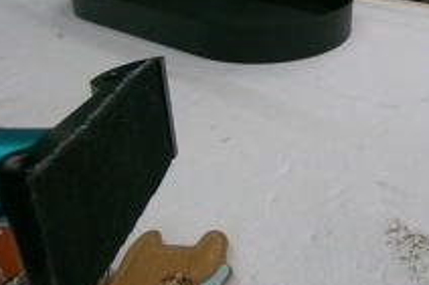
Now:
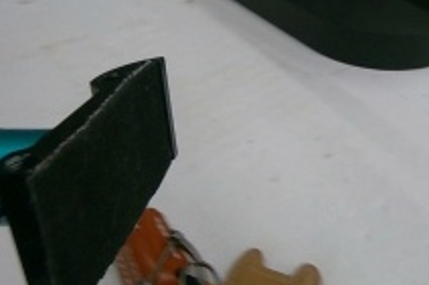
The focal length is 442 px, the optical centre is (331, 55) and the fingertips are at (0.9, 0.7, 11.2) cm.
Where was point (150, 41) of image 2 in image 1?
[15, 74]
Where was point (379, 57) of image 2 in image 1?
[270, 51]
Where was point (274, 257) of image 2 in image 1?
[175, 234]
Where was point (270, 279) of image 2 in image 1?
[171, 254]
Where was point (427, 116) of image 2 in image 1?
[323, 92]
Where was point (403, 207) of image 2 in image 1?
[308, 167]
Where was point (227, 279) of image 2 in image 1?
[120, 264]
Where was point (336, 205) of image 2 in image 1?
[239, 177]
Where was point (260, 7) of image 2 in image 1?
[141, 27]
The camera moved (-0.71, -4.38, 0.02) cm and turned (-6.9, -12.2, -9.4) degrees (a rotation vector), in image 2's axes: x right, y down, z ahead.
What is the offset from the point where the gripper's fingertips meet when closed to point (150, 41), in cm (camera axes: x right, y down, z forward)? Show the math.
Same point in image 1: (15, 74)
Lens distortion: small
Corrected for the turn = (15, 74) rotated by (6.9, 12.2, 9.4) degrees = (143, -18)
Shift in y = -18 - 41 = -59 px
Pixels from centre = -18 - 55 = -73 px
Depth = (focal length * move down - pixels from centre * move ahead) / shift = (442 * (-4.38) - (-73) * 0.02) / (-59) = (-1935.96 - (-1.46)) / (-59) = -1934.5 / (-59) = 32.8 cm
Right of the camera = (x - centre x) * depth / focal length = (150 - 331) * 32.8 / 442 = -13.4 cm
Down from the camera = (y - centre y) * depth / focal length = (41 - 55) * 32.8 / 442 = -1.0 cm
Offset = (right, down, depth) - fingertips = (-13.4, -1.0, 32.8) - (0.9, 0.7, 11.2) = (-14.3, -1.7, 21.6) cm
Between the fingers? no
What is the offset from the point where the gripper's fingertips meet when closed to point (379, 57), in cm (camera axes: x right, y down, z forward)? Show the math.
Same point in image 1: (270, 51)
Lens distortion: small
Corrected for the turn = (270, 51) rotated by (6.9, 12.2, 9.4) degrees = (370, -5)
Shift in y = -5 - 57 = -62 px
Pixels from centre = -5 - 55 = -60 px
Depth = (focal length * move down - pixels from centre * move ahead) / shift = (442 * (-4.38) - (-60) * 0.02) / (-62) = (-1935.96 - (-1.2)) / (-62) = -1934.76 / (-62) = 31.2 cm
Right of the camera = (x - centre x) * depth / focal length = (379 - 331) * 31.2 / 442 = 3.4 cm
Down from the camera = (y - centre y) * depth / focal length = (57 - 55) * 31.2 / 442 = 0.1 cm
Offset = (right, down, depth) - fingertips = (3.4, 0.1, 31.2) - (0.9, 0.7, 11.2) = (2.5, -0.6, 20.0) cm
Between the fingers? no
